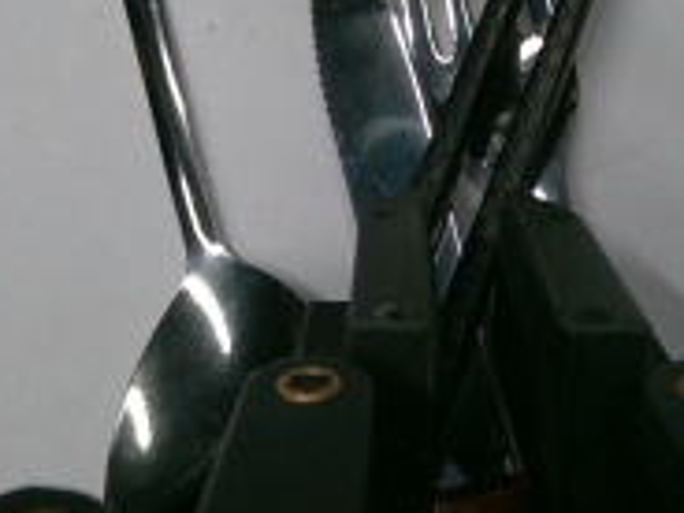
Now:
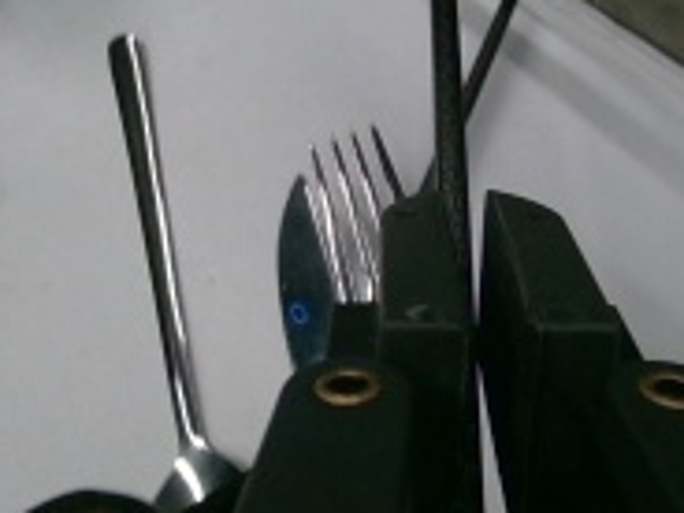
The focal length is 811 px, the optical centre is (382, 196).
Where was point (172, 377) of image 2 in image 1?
[172, 167]
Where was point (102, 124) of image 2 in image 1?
out of view
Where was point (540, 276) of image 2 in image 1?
on the gripper
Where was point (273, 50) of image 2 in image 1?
out of view
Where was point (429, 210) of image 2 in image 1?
on the gripper
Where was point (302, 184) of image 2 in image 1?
out of view
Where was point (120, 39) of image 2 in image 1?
out of view
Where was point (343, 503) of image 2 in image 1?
on the gripper
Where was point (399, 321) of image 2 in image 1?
on the gripper
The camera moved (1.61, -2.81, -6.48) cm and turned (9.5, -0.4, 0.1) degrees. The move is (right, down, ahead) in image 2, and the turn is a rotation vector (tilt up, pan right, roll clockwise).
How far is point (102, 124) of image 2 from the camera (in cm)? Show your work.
Match in image 1: out of view, so can't triangulate
Depth ≈ 24.3 cm
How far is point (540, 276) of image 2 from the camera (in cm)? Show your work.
Match in image 1: it moves with the camera, so can't triangulate
Depth ≈ 8.0 cm
